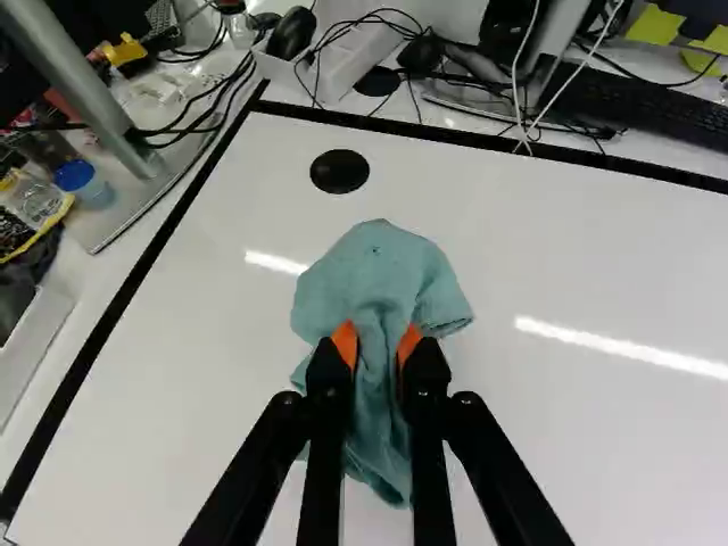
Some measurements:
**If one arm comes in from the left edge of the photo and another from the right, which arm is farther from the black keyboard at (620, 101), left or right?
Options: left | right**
left

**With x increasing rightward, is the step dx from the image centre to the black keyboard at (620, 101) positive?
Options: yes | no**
yes

